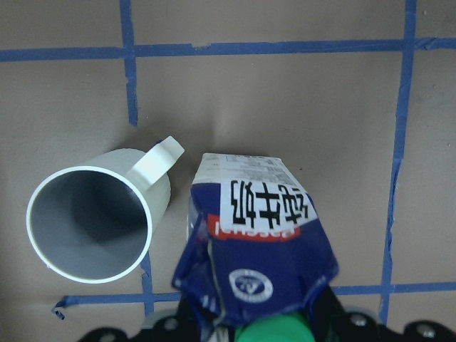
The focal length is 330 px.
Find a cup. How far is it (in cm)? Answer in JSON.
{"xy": [95, 211], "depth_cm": 30.5}
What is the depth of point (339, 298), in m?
0.344
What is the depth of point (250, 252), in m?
0.152
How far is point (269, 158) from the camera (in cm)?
30.3
